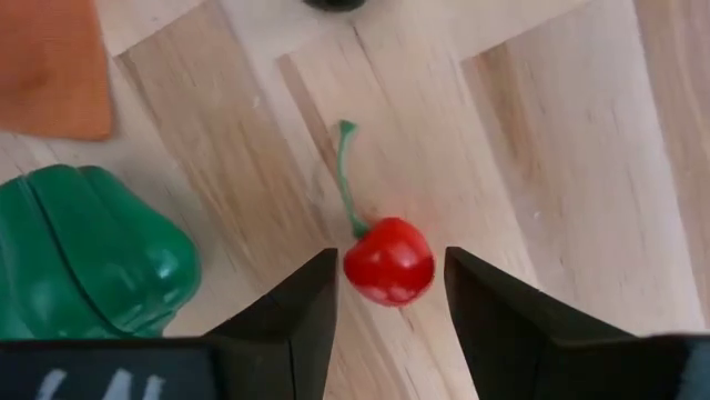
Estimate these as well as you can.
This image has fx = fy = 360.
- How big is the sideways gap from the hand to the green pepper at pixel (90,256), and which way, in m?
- 0.077 metres left
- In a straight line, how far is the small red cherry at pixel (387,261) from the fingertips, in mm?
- About 6 millimetres
